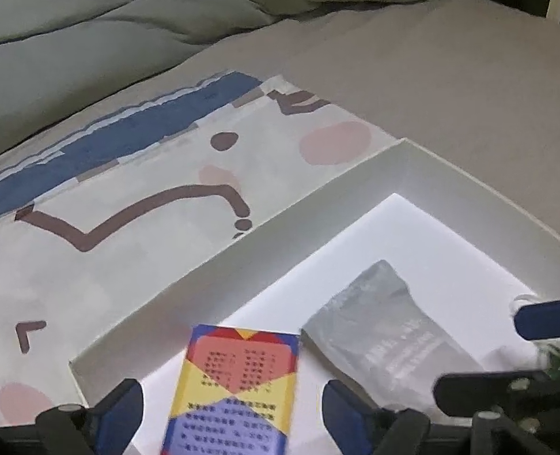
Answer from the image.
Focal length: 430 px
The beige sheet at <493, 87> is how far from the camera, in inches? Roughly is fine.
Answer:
Roughly 21 inches
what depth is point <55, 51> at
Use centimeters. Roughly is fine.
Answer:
Roughly 43 centimeters
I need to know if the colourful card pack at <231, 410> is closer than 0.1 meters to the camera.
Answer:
Nope
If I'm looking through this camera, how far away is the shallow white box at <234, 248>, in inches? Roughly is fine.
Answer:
Roughly 9 inches
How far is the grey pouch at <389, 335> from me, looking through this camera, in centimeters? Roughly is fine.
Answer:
Roughly 22 centimeters
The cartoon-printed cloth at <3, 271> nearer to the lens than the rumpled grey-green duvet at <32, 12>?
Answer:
Yep
